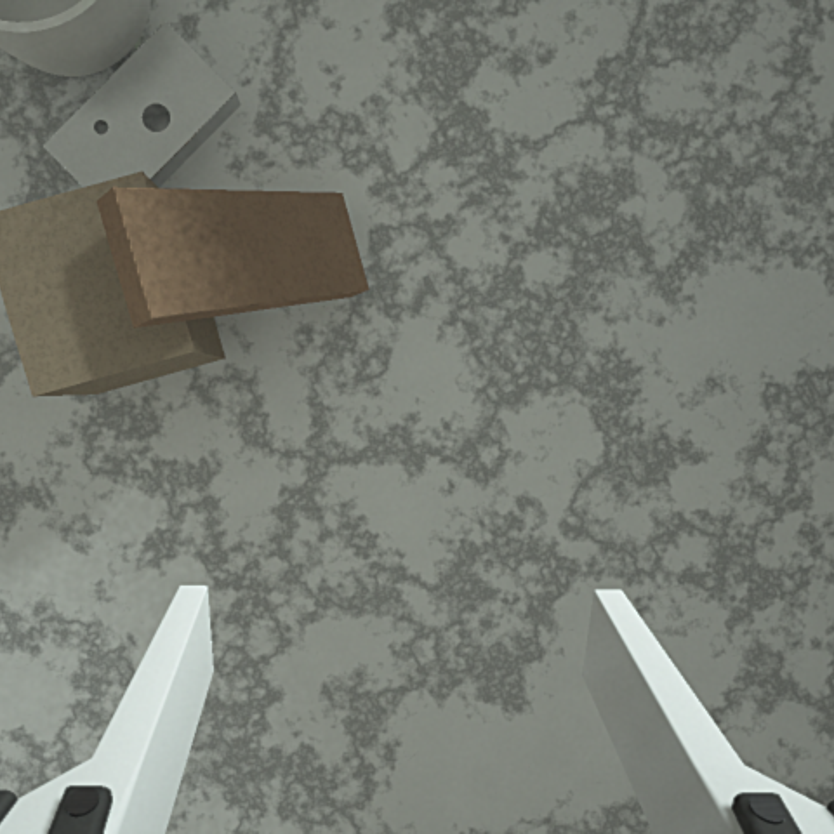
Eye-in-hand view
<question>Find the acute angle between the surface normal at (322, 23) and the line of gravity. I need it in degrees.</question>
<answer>0°</answer>
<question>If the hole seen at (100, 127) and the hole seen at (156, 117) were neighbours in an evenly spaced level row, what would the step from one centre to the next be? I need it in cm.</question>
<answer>3.2 cm</answer>
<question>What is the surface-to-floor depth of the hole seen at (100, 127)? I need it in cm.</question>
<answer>0.7 cm</answer>
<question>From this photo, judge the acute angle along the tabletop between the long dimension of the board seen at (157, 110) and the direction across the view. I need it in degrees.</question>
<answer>45°</answer>
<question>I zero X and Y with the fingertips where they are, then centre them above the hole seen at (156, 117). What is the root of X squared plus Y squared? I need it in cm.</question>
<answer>24.4 cm</answer>
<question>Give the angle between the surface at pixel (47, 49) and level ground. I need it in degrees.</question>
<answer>87°</answer>
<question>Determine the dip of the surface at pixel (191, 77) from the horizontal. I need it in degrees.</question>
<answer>0°</answer>
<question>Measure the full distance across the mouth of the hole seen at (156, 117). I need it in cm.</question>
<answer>1.6 cm</answer>
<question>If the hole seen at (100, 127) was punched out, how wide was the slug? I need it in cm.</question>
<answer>0.8 cm</answer>
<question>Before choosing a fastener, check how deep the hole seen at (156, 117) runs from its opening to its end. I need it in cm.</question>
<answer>1.5 cm</answer>
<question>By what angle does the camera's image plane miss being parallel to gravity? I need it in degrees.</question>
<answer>84°</answer>
